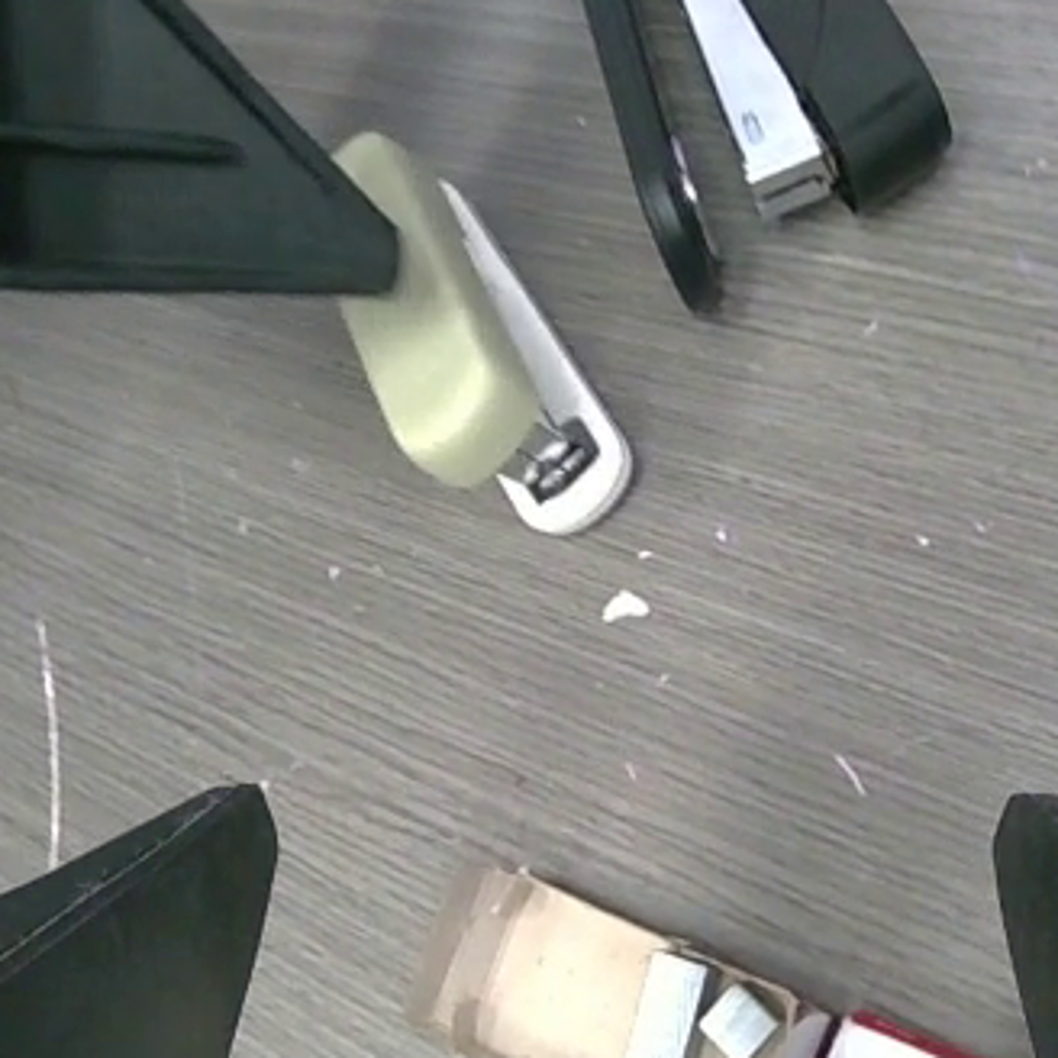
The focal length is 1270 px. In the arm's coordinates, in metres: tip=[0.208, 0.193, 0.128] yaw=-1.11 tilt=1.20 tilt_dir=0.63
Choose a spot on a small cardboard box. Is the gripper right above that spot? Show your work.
Small cardboard box: pixel (530, 975)
Going straight down, the gripper lands at: (866, 912)
Offset right in the picture ≈ -0.074 m
Offset up in the picture ≈ -0.011 m
Picture right, in the arm's axes = (cos(yaw), sin(yaw)) = (cos(-1.11), sin(-1.11)) = (0.445, -0.896)
Picture up, in the arm's axes = (-sin(yaw), cos(yaw)) = (0.896, 0.445)
Move = offset right * picture right + offset up * picture up = -0.074 * (0.445, -0.896) + (-0.011) * (0.896, 0.445) = (-0.043, 0.061) m
New position = tip + move = (0.208, 0.193) + (-0.043, 0.061) = (0.165, 0.254) m
Length of the move = sqrt((-0.043)^2 + 0.061^2) = 0.075 m
Lined up (within 0.02 m)? 0.075 >= 0.02, so no
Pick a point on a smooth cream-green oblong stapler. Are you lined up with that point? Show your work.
Smooth cream-green oblong stapler: pixel (482, 388)
Going straight down, the gripper lands at: (866, 912)
Offset right in the picture ≈ -0.058 m
Offset up in the picture ≈ 0.099 m
Picture right, in the arm's axes = (cos(yaw), sin(yaw)) = (cos(-1.11), sin(-1.11)) = (0.445, -0.896)
Picture up, in the arm's axes = (-sin(yaw), cos(yaw)) = (0.896, 0.445)
Move = offset right * picture right + offset up * picture up = -0.058 * (0.445, -0.896) + 0.099 * (0.896, 0.445) = (0.063, 0.096) m
New position = tip + move = (0.208, 0.193) + (0.063, 0.096) = (0.271, 0.289) m
Length of the move = sqrt(0.063^2 + 0.096^2) = 0.115 m
Lined up (within 0.02 m)? 0.115 >= 0.02, so no
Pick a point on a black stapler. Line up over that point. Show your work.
Black stapler: pixel (833, 104)
Going straight down, the gripper lands at: (866, 912)
Offset right in the picture ≈ 0.010 m (as if seen from straight overhead; perspective puts the point's pixel left of the landing spot)
Offset up in the picture ≈ 0.160 m
Picture right, in the arm's axes = (cos(yaw), sin(yaw)) = (cos(-1.11), sin(-1.11)) = (0.445, -0.896)
Picture up, in the arm's axes = (-sin(yaw), cos(yaw)) = (0.896, 0.445)
Move = offset right * picture right + offset up * picture up = 0.010 * (0.445, -0.896) + 0.160 * (0.896, 0.445) = (0.148, 0.062) m
New position = tip + move = (0.208, 0.193) + (0.148, 0.062) = (0.356, 0.255) m
Length of the move = sqrt(0.148^2 + 0.062^2) = 0.160 m
Already lined up (within 0.02 m)? 0.160 >= 0.02, so no
